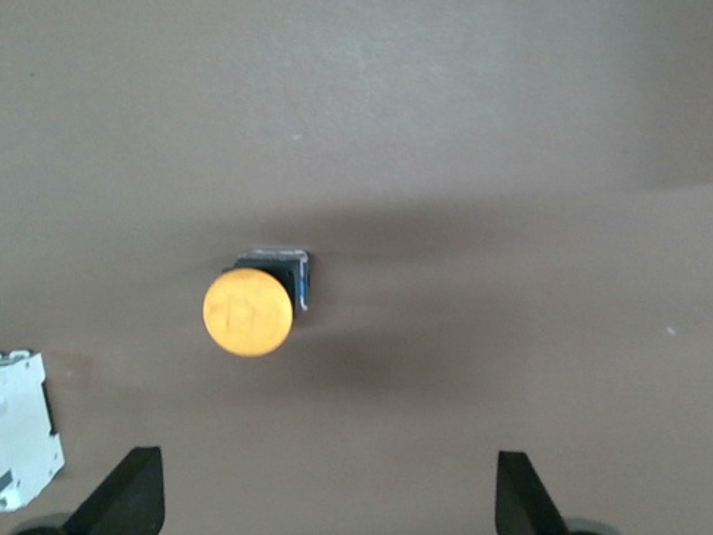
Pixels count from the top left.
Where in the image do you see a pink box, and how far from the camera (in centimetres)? No pink box in view, so I can't say.
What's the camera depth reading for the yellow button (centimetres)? About 24.9 centimeters.
